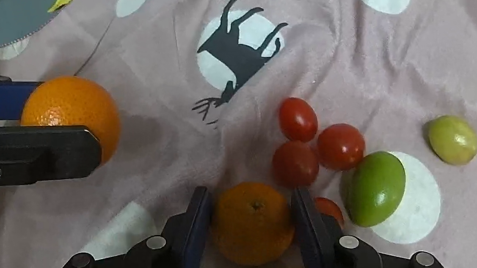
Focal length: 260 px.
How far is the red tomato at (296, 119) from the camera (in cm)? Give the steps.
Real size: about 2.5 cm
Opposite edges: (279, 119), (317, 119)
Apparent size = 317 - 279 = 38 px
Depth = focal length * real size / apparent size = 260 * 2.5 / 38 = 17.1 cm
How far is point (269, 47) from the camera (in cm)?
20.1
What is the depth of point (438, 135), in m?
0.161
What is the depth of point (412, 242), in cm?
12.9
